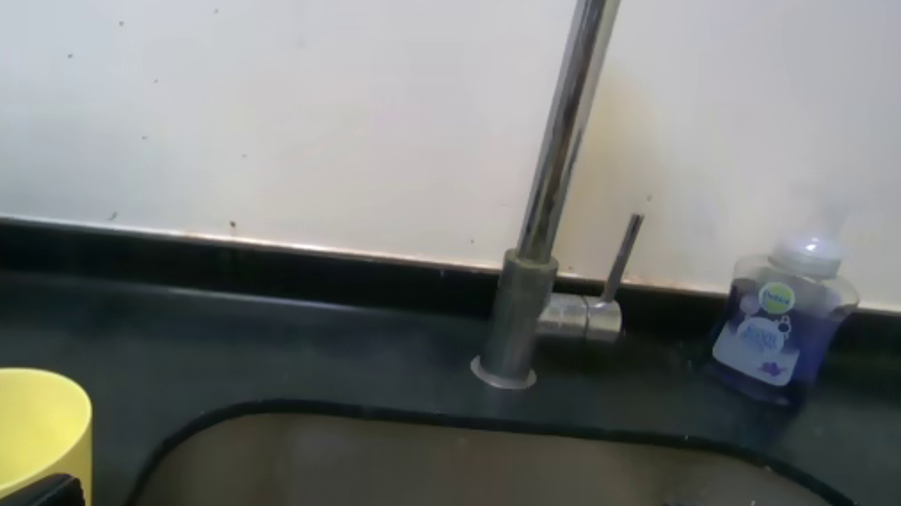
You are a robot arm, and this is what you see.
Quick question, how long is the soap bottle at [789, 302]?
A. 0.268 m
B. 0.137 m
B. 0.137 m
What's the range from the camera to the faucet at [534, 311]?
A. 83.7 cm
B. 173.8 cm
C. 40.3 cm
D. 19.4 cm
C. 40.3 cm
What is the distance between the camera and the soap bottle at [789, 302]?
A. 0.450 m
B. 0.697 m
A. 0.450 m
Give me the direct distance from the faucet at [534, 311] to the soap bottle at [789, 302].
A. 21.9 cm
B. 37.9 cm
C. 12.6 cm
A. 21.9 cm
